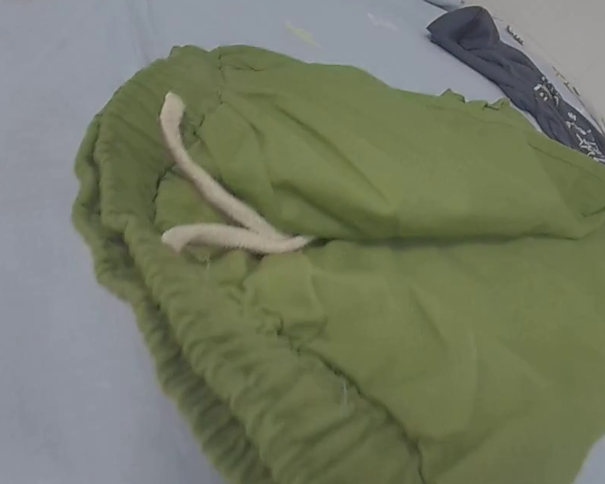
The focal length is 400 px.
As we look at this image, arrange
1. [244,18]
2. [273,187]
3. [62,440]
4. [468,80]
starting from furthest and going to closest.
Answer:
[468,80]
[244,18]
[273,187]
[62,440]

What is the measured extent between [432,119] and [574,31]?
3.241 ft

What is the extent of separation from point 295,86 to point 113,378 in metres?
0.167

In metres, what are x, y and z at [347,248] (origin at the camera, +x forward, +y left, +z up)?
(0.183, -0.021, -0.002)

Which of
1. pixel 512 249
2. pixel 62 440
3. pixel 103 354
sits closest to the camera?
pixel 62 440

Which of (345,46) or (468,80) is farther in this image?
(468,80)

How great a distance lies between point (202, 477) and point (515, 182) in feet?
0.842

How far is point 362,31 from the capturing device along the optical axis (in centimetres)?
45.9

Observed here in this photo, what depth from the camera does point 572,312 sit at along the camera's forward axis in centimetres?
21.1

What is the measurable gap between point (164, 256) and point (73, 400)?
0.183 ft

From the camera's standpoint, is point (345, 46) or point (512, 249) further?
point (345, 46)

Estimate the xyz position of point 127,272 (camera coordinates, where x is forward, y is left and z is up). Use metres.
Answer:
(0.113, 0.050, -0.007)

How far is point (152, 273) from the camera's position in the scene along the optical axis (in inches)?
4.25

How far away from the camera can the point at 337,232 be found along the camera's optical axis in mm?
179

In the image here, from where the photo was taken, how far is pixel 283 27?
373 millimetres

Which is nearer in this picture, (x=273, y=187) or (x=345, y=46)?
(x=273, y=187)

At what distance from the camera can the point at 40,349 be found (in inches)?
4.79

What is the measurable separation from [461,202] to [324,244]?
3.27 inches

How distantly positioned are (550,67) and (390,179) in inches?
41.72

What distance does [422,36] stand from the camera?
56.8 centimetres

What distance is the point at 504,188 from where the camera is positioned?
0.785ft

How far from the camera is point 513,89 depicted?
543 millimetres

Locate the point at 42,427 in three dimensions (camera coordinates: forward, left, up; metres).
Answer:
(0.106, 0.083, -0.051)
